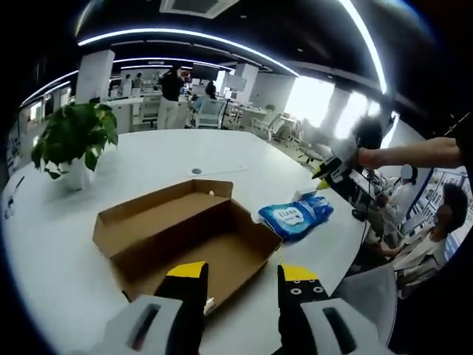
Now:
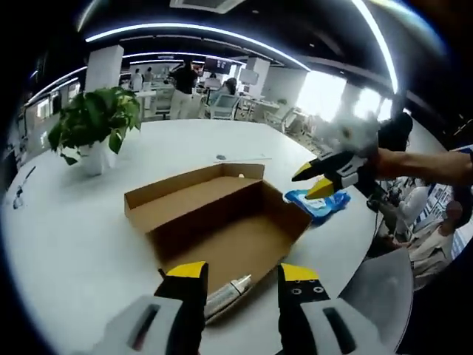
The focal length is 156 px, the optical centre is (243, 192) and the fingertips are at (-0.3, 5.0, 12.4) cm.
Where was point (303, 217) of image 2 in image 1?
[272, 237]
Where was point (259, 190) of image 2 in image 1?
[227, 209]
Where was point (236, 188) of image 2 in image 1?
[205, 208]
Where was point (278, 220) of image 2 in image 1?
[247, 239]
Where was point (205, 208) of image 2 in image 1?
[173, 229]
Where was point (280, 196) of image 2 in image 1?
[248, 215]
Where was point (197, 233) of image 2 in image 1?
[166, 253]
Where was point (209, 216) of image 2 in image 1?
[178, 236]
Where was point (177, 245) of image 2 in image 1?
[145, 265]
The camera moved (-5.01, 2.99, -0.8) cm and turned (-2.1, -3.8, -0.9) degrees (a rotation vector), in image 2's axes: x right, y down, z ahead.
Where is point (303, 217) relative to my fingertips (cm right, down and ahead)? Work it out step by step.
Match in image 1: (272, 237)
Lens distortion: too large to triangulate
Depth ≈ 32.3 cm
Right of the camera ≈ 13.2 cm
Down from the camera ≈ 5.6 cm
Offset = (right, down, depth) − fingertips = (13.2, 5.6, 32.3) − (-0.3, 5.0, 12.4) = (13.5, 0.6, 19.9) cm
Is that point where the fingertips would close? no
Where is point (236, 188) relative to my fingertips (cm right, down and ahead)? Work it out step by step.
Match in image 1: (205, 208)
Lens distortion: too large to triangulate
Depth ≈ 33.4 cm
Right of the camera ≈ -1.4 cm
Down from the camera ≈ -0.7 cm
Offset = (right, down, depth) − fingertips = (-1.4, -0.7, 33.4) − (-0.3, 5.0, 12.4) = (-1.1, -5.7, 21.0) cm
Is that point where the fingertips would close? no
